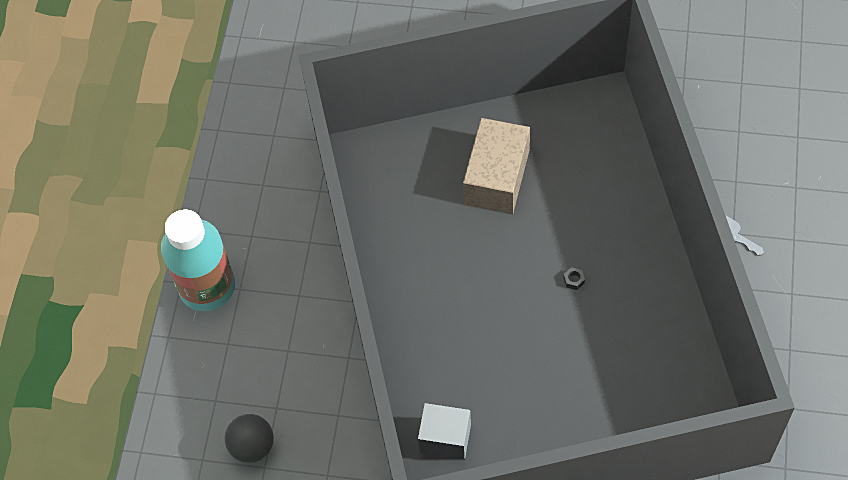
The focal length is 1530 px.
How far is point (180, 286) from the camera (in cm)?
128.6
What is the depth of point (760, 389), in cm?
117.4
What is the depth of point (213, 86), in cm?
142.8
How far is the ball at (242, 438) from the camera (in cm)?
121.8
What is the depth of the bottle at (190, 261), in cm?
125.0
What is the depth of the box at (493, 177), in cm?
132.1
